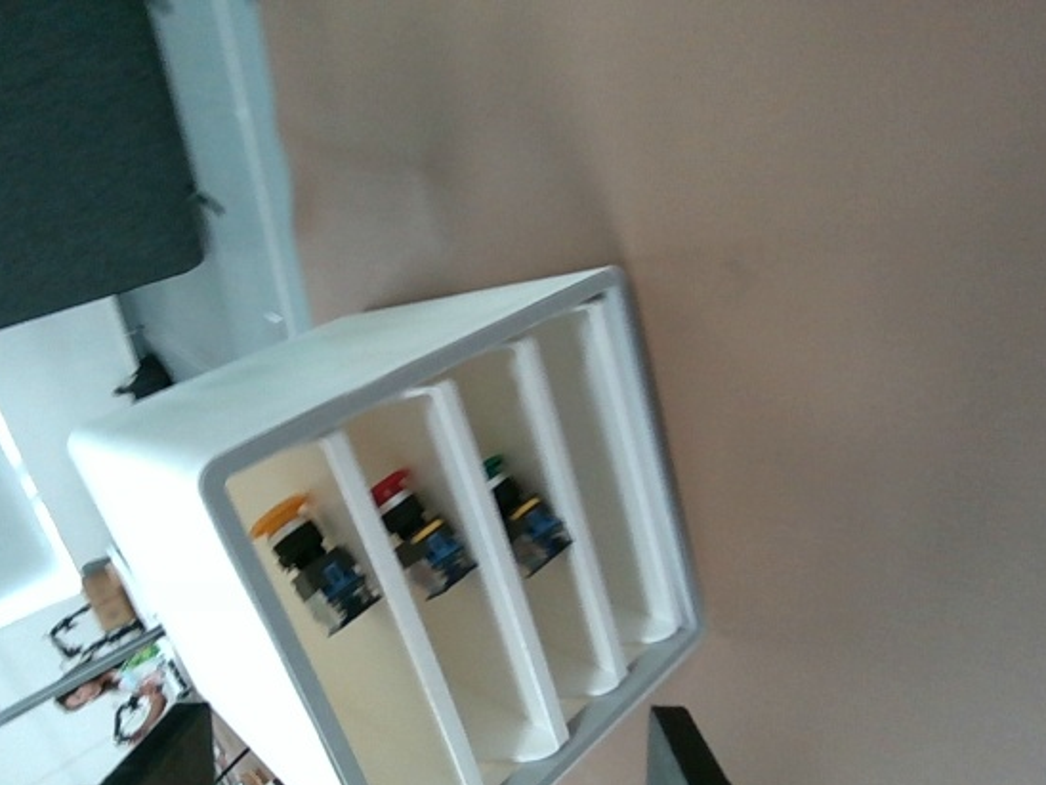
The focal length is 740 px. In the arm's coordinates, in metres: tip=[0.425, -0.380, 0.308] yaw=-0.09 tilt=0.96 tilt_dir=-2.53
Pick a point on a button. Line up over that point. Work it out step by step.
Button: at (310, 554)
Spot straight below the gripper: (959, 313)
Gap right in the image: about -0.216 m
Gap up in the image: about -0.145 m
Image right, in the arm's axes = (cos(yaw), sin(yaw)) = (cos(-0.09), sin(-0.09)) = (0.996, -0.090)
Image up, in the arm's axes = (-sin(yaw), cos(yaw)) = (0.090, 0.996)
Move = gap right * image right + gap up * image up = -0.216 * (0.996, -0.090) + (-0.145) * (0.090, 0.996) = (-0.228, -0.125) m
New position = tip + move = (0.425, -0.380) + (-0.228, -0.125) = (0.197, -0.505) m
Distance to move = sqrt((-0.228)^2 + (-0.125)^2) = 0.260 m
Lined up before moving (within 0.02 m)? 0.260 >= 0.02, so no
